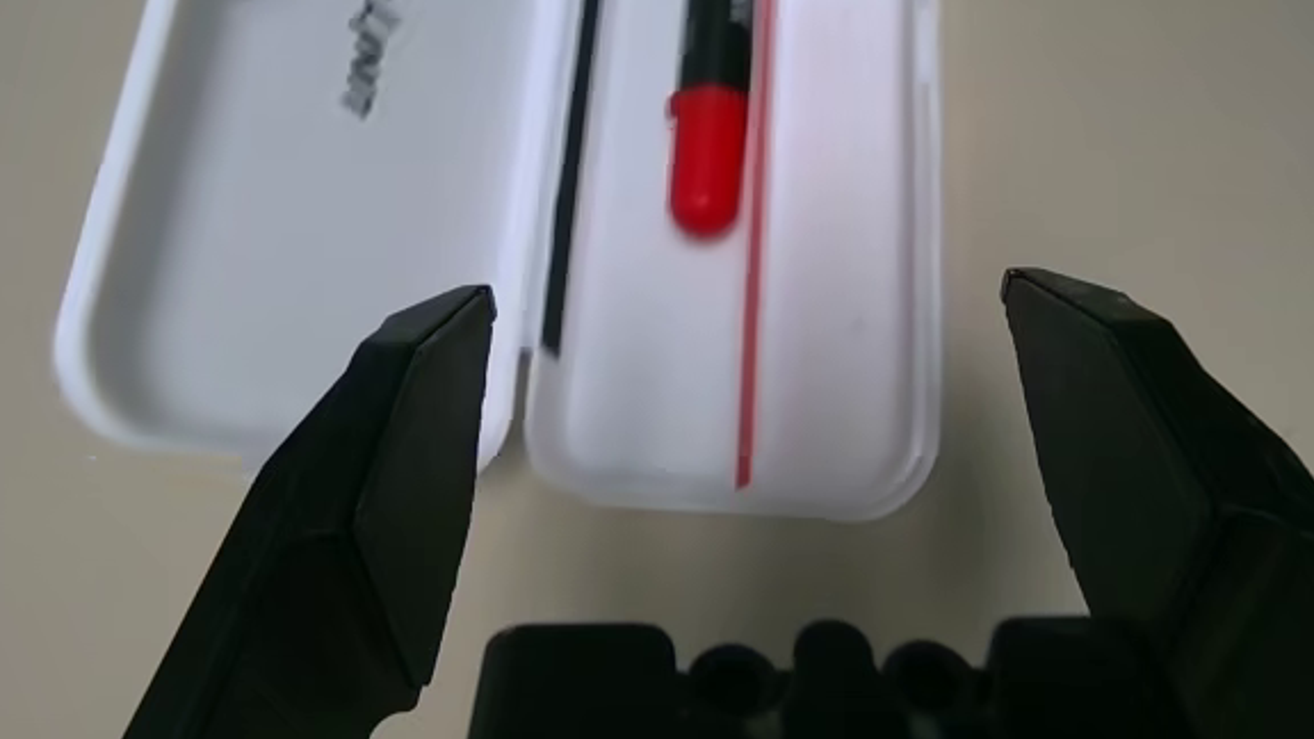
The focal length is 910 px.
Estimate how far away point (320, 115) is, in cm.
18.1
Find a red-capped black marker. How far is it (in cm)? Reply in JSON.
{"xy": [708, 108], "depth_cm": 20.7}
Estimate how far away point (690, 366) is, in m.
0.197
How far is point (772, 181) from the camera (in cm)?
20.6
